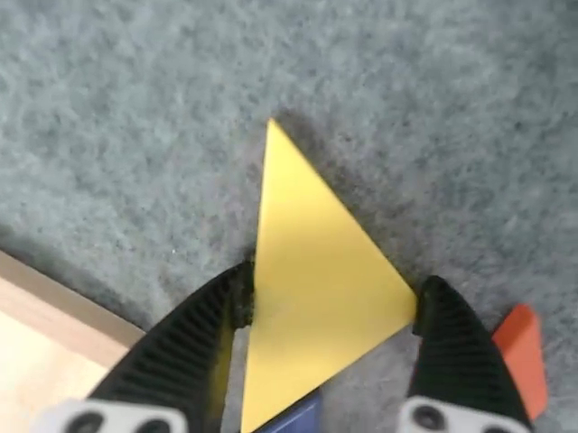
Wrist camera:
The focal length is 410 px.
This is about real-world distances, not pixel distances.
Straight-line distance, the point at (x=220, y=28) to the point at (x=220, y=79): 1.1 cm.
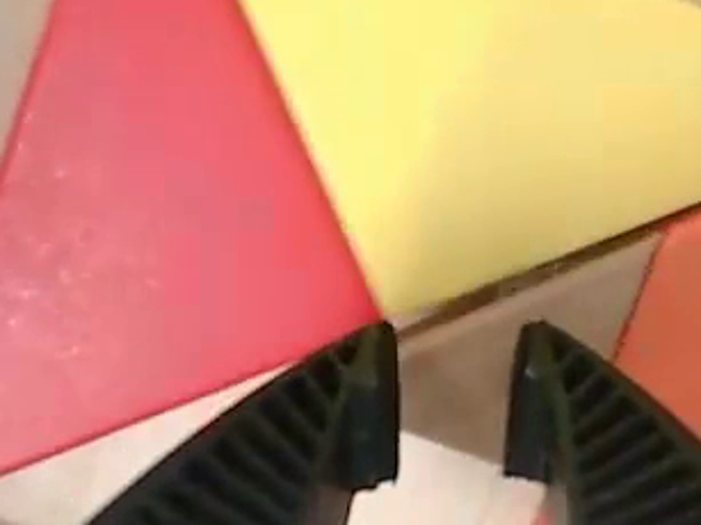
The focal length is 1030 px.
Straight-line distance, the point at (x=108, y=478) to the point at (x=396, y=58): 7.0 cm.
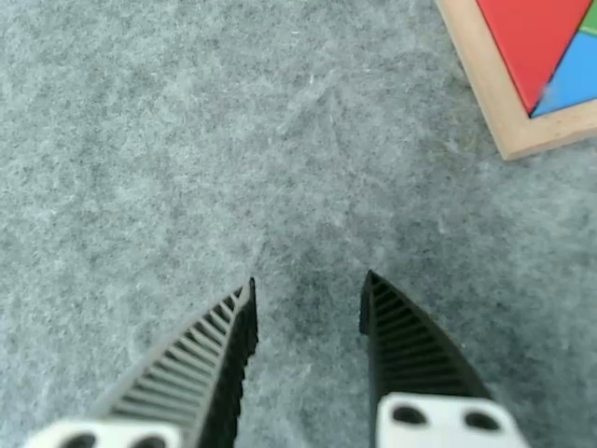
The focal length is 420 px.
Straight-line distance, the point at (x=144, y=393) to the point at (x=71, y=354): 9.7 cm.
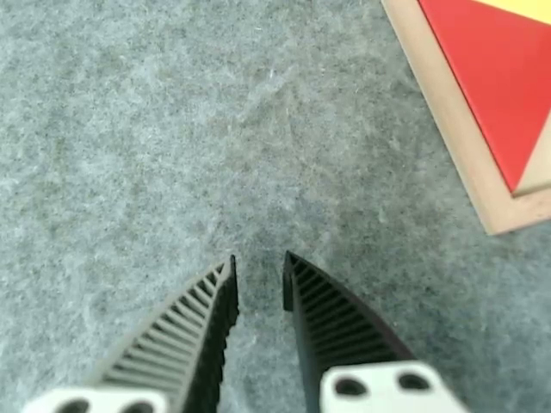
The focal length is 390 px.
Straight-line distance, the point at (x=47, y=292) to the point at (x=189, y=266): 5.4 cm.
